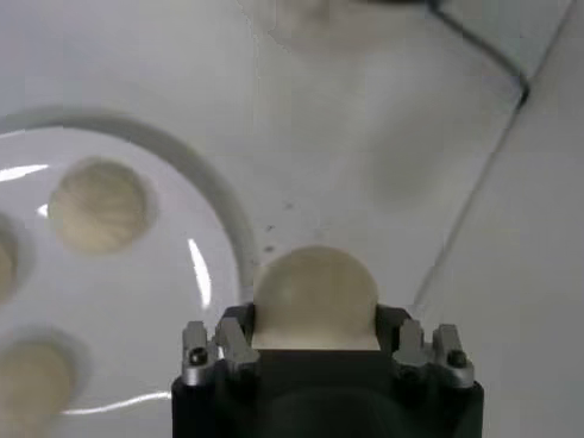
Under 41 inches from the camera, point column 243, row 124? (Y/N)
Y

What distance separates point column 325, row 56 from the camera?
about 17.4 inches

Taking depth into account, what's the distance between point column 514, row 345 and point column 243, row 124?
about 19.6 inches

So how far away from us is point column 514, row 345 in this picture?
about 22.3 inches

What distance separates point column 152, row 412 from the camera?
about 17.6 inches

